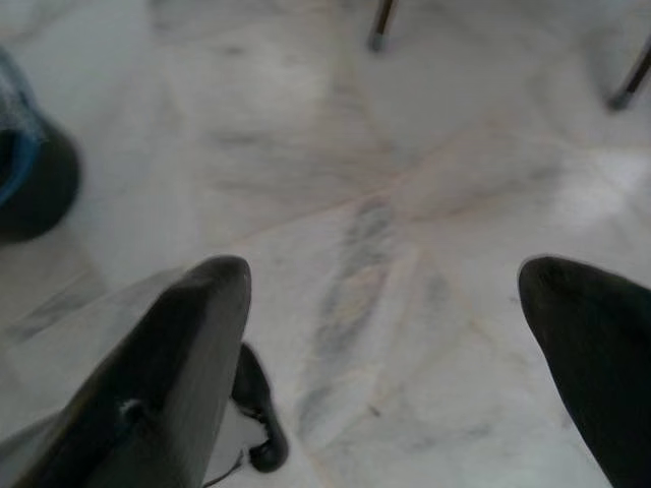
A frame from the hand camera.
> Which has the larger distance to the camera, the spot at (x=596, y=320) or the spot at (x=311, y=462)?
the spot at (x=311, y=462)
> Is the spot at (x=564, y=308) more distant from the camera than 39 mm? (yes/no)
yes
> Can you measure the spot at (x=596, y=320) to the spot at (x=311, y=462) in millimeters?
609 mm
